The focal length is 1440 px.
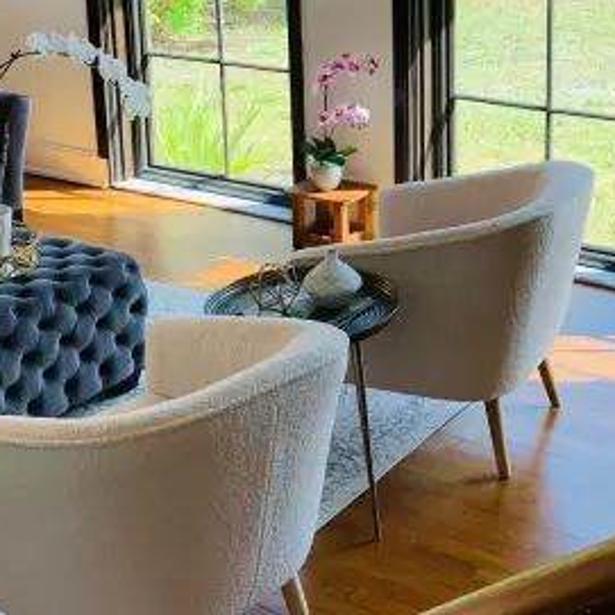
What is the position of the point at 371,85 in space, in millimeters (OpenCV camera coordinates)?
(257, -908, 5827)

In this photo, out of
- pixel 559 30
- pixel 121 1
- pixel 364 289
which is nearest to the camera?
pixel 364 289

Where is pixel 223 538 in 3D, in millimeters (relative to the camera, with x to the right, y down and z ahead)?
(-165, 459, 2955)

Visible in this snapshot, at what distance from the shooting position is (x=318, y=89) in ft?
18.7

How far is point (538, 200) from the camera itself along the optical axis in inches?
155

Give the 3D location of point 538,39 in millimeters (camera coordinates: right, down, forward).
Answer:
(902, -1044, 5504)

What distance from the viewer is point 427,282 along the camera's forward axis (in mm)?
3906

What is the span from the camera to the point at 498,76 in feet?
18.6

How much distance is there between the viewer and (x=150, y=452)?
2.79m

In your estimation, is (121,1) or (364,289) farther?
(121,1)

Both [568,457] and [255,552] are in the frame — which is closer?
[255,552]

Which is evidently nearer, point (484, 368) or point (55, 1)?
point (484, 368)

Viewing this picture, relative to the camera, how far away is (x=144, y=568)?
2899 mm

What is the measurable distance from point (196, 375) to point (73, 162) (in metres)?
3.67

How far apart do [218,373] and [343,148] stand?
264 centimetres

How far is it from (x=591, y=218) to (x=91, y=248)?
6.58ft

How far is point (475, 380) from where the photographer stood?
3957 millimetres

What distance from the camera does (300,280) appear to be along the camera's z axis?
4.02 metres

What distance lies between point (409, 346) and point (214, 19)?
2963mm

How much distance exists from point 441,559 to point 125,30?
3712 mm

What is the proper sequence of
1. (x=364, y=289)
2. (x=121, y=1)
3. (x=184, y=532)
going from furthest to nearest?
(x=121, y=1)
(x=364, y=289)
(x=184, y=532)

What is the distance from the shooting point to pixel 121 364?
15.1 ft

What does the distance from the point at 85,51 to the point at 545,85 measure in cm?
192
